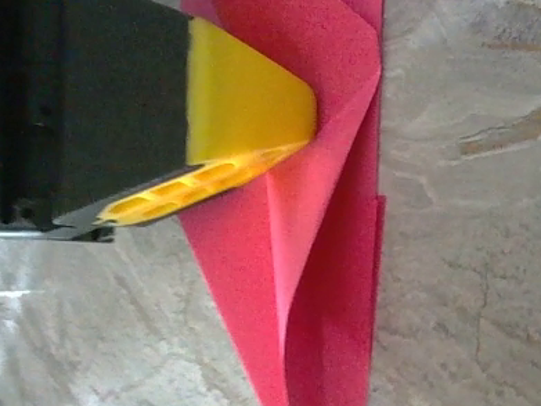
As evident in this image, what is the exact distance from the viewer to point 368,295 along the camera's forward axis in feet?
0.445

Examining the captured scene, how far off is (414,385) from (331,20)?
0.098 meters

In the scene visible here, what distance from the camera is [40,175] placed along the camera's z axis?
0.449 feet

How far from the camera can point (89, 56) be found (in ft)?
0.428

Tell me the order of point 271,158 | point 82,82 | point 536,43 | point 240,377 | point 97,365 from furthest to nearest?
point 97,365, point 240,377, point 271,158, point 82,82, point 536,43

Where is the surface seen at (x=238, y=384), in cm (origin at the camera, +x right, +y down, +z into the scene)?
(-1.1, 6.0, 17.4)

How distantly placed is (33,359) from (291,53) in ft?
0.827

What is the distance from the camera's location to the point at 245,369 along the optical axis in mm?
172

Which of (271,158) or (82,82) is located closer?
(82,82)

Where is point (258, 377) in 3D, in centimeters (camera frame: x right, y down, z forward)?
(-0.4, 5.5, 16.7)

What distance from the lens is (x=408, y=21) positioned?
13.3cm

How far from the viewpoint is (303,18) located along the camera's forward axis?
0.515 feet

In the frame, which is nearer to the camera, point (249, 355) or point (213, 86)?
point (213, 86)

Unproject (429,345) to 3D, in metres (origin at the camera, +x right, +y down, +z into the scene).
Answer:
(0.037, 0.033, 0.123)

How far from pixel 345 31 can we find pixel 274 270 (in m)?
0.069

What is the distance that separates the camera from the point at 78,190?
128 millimetres

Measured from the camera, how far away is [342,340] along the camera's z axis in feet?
0.457

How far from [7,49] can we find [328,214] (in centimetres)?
9.1

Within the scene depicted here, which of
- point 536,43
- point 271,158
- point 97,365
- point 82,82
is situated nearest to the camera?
point 536,43

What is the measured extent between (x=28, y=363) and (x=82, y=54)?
255 mm

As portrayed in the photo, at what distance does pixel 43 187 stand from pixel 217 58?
0.176 ft

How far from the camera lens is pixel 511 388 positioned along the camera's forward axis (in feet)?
0.355

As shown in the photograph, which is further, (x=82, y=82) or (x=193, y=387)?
(x=193, y=387)
